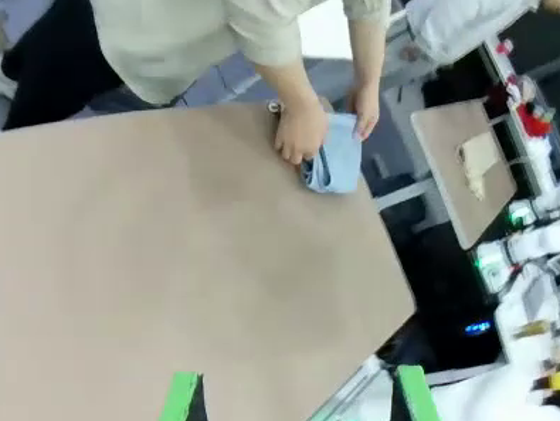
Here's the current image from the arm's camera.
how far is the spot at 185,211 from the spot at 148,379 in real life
27.6 cm.
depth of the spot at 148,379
66.1 cm.
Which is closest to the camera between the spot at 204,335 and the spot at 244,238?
The spot at 204,335.
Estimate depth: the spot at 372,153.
337.5 cm.
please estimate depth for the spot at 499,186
262.7 cm.
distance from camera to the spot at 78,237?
66.0 cm.
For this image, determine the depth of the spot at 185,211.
81.5 cm.
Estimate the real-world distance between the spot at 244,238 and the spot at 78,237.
31.5 cm.
